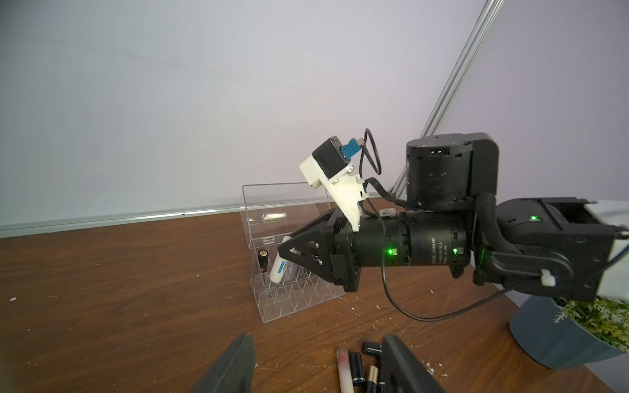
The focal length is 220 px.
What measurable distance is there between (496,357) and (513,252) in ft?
1.330

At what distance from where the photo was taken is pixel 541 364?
0.438 metres

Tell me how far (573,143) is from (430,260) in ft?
1.843

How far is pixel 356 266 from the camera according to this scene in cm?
23.6

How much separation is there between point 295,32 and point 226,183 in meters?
0.353

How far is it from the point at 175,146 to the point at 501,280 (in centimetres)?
56.8

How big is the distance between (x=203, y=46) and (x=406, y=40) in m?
0.477

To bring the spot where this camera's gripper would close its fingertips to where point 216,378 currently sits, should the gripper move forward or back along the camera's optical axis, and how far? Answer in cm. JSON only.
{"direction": "back", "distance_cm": 2.9}

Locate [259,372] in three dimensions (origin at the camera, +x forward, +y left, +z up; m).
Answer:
(0.326, 0.082, -0.218)

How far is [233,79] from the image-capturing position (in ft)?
1.453

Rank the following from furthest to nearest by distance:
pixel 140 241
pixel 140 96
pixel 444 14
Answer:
1. pixel 444 14
2. pixel 140 241
3. pixel 140 96

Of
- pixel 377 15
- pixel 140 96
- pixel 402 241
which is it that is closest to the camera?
pixel 402 241

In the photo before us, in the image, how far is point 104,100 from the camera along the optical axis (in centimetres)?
37.8

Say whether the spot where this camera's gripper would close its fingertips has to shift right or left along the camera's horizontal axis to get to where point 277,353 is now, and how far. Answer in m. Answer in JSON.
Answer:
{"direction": "left", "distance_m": 0.060}

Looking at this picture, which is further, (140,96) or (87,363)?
(140,96)

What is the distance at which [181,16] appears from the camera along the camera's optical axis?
1.176 ft

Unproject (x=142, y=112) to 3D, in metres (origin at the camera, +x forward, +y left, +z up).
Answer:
(0.411, 0.321, 0.176)

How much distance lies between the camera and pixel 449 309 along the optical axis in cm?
50.1

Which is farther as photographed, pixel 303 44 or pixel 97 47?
pixel 303 44

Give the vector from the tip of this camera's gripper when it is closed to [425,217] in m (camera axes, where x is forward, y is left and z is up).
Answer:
(0.126, -0.110, 0.046)

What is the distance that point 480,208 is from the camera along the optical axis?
7.43 inches

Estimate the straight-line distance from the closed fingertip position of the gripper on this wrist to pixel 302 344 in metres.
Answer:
0.315

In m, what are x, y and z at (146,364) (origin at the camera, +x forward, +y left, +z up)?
(0.304, 0.232, -0.194)

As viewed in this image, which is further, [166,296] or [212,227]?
[212,227]

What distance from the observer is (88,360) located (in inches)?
11.52

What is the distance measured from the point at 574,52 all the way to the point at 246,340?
790 millimetres

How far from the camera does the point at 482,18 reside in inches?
22.79
